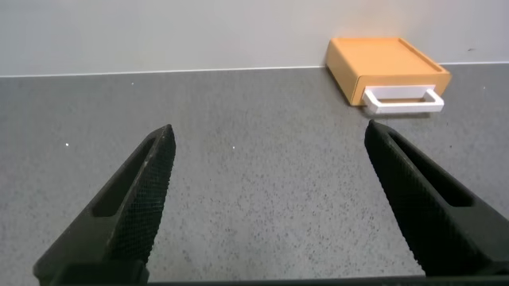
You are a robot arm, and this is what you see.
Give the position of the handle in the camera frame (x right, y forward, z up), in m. [0.330, 0.538, 0.106]
